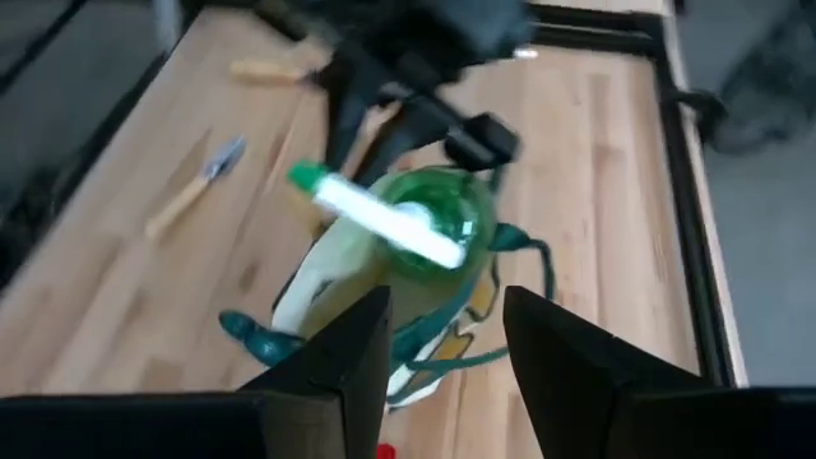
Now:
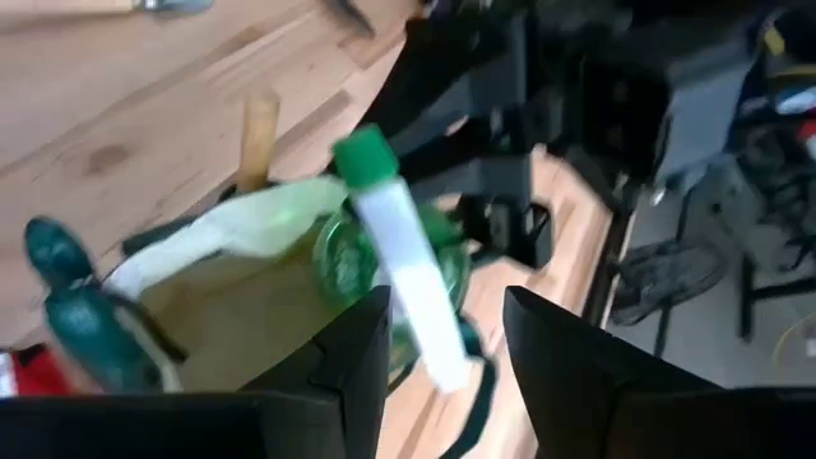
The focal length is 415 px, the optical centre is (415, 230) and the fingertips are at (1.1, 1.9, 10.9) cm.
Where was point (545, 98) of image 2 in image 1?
[405, 64]
